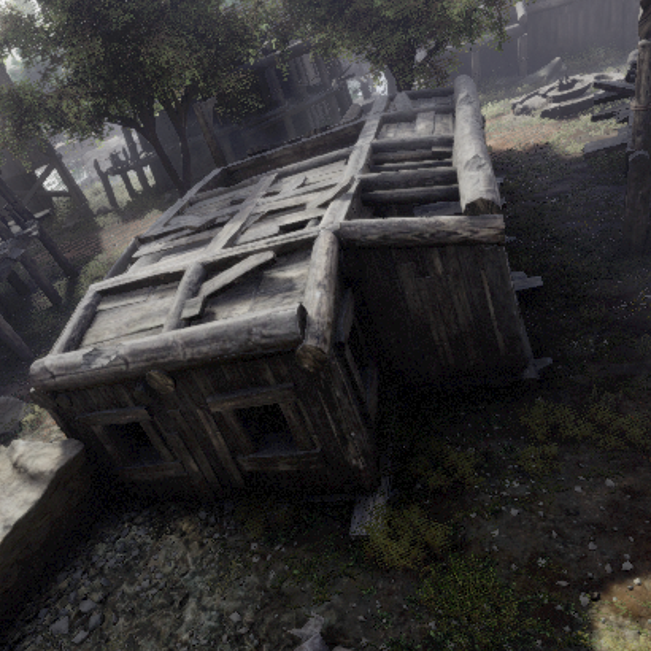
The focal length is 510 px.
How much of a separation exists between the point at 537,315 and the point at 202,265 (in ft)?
21.7

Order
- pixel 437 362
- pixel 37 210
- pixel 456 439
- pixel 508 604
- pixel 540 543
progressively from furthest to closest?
1. pixel 37 210
2. pixel 437 362
3. pixel 456 439
4. pixel 540 543
5. pixel 508 604

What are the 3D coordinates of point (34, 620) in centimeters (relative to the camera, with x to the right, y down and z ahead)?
(-432, 436, 684)

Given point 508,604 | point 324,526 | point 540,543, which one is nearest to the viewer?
point 508,604

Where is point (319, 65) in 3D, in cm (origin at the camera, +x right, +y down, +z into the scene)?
(-39, -1252, 2646)

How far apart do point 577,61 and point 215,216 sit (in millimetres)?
25664

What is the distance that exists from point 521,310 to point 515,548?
569 centimetres

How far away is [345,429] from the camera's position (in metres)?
6.74

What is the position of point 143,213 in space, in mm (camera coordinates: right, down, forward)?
(-9820, -5863, 27478)

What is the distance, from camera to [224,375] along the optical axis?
22.0 feet

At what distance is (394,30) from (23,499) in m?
15.0

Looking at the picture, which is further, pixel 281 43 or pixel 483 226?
pixel 281 43

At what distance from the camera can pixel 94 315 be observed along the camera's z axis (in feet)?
28.7

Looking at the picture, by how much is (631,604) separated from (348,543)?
3.28 m

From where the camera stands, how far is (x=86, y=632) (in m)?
6.42

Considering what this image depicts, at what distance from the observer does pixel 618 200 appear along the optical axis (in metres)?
14.0

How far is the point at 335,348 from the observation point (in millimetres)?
6872

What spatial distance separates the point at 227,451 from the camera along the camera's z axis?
24.1 ft

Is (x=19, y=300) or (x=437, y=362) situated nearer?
(x=437, y=362)

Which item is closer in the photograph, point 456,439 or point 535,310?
point 456,439

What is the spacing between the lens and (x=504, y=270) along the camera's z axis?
7.76 metres

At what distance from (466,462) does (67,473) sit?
5.98 metres

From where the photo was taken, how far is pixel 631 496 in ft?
21.1
